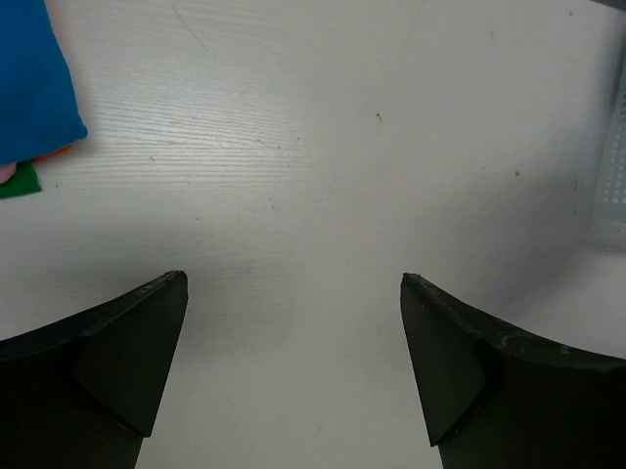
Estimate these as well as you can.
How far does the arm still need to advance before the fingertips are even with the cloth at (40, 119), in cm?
approx. 11.3 centimetres
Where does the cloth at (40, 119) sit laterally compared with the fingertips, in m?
left: 0.151 metres
